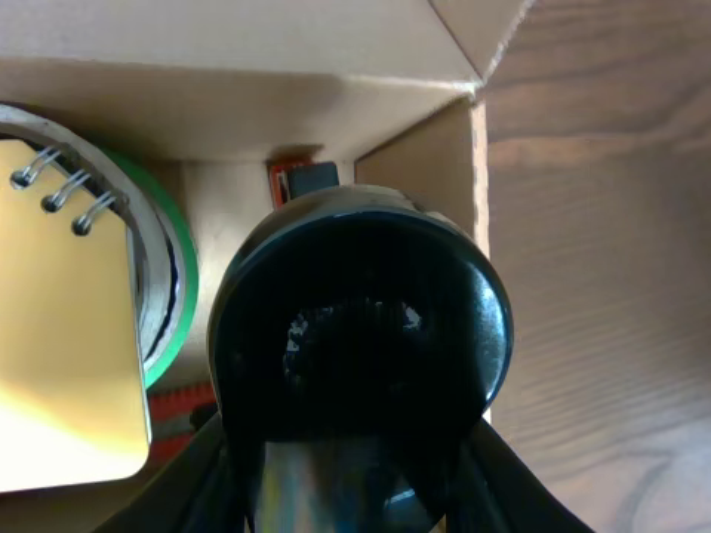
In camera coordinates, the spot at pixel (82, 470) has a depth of 10 centimetres.
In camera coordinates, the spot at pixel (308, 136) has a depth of 17 centimetres.
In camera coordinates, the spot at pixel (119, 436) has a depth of 11 centimetres.
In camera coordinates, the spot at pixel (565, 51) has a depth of 26 centimetres.
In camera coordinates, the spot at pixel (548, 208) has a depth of 26 centimetres.
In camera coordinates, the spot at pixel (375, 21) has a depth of 13 centimetres.
